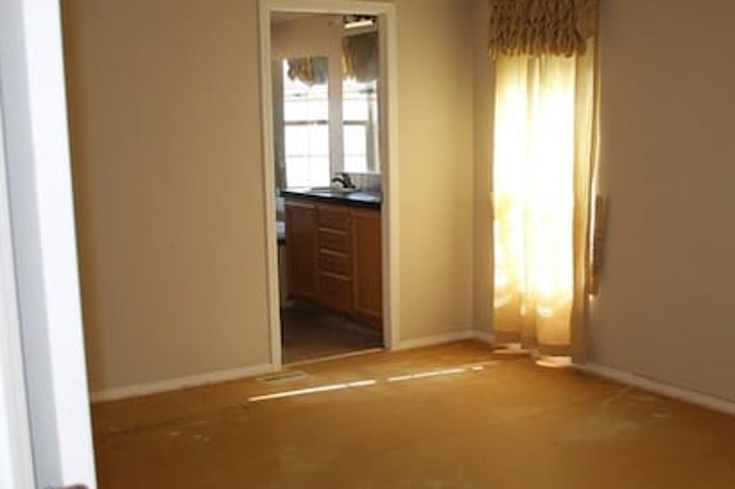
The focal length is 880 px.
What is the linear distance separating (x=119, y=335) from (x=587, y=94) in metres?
2.77

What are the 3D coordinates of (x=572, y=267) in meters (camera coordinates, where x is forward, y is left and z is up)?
(4.91, -1.16, -0.13)

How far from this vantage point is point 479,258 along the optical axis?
5769 mm

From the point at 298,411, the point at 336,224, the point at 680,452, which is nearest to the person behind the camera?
the point at 680,452

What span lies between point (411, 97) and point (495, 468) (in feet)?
8.65

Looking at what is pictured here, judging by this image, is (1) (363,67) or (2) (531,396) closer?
(2) (531,396)

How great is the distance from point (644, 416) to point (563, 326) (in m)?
0.96

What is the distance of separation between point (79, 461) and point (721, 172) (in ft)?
12.4

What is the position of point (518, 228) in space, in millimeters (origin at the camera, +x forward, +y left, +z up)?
(5327, -922, 99)

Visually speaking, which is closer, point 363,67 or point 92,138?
point 92,138

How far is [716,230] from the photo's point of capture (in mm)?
4180

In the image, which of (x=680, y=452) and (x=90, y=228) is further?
(x=90, y=228)

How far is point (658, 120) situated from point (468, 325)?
6.67ft

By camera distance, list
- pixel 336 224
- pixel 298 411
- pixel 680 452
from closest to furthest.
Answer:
pixel 680 452, pixel 298 411, pixel 336 224

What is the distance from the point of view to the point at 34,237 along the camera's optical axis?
0.90 metres

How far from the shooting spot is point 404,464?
142 inches

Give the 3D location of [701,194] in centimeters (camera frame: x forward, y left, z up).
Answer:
(423, -164, 25)

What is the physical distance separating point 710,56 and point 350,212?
263 centimetres

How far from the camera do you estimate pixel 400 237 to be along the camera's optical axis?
18.2ft

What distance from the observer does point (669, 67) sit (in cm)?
433

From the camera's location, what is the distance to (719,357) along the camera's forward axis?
4205 mm

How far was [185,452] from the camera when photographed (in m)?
3.86

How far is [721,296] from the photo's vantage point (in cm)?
418
